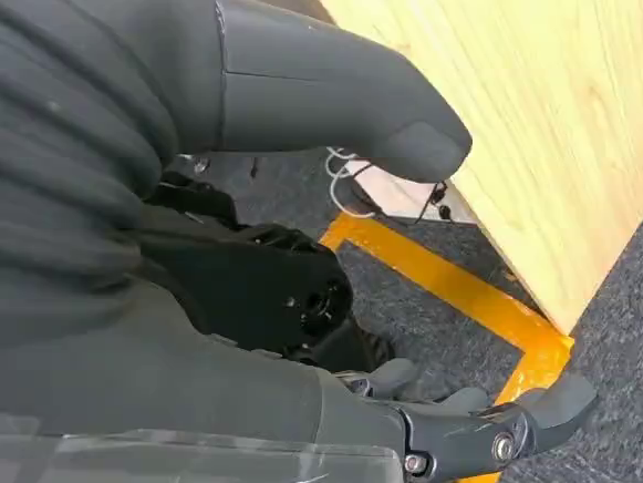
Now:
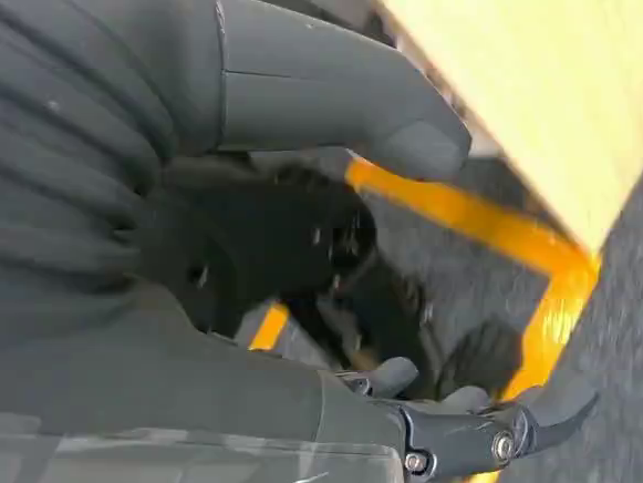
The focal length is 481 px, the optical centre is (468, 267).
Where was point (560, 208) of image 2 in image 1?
[538, 286]
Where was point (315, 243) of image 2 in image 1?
[290, 307]
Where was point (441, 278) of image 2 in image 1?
[413, 339]
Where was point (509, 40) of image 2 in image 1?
[503, 128]
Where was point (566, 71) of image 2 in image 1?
[553, 160]
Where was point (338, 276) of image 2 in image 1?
[311, 337]
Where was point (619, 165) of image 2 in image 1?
[597, 249]
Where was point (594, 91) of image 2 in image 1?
[579, 179]
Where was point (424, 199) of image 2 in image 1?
[406, 259]
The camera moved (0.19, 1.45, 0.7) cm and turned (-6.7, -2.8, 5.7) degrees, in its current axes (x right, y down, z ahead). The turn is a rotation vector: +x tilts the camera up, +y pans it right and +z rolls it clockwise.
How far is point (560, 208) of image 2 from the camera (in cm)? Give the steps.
Same point in image 1: (538, 286)
Lens distortion: small
Corrected for the turn = (538, 286) rotated by (6.7, 2.8, -5.7) degrees = (561, 221)
Shift in y = 221 - 208 = 13 px
Pixels from centre = 221 - 267 = -46 px
Depth = (focal length * move down - pixels from centre * move ahead) / shift = (481 * 1.45 - (-46) * 0.7) / 13 = (697.45 - (-32.2)) / 13 = 729.65 / 13 = 56.1 cm
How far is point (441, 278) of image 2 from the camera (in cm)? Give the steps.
Same point in image 1: (413, 339)
Lens distortion: small
Corrected for the turn = (413, 339) rotated by (6.7, 2.8, -5.7) degrees = (442, 286)
Shift in y = 286 - 278 = 8 px, too small to triangulate
Depth by eye: about 78.8 cm
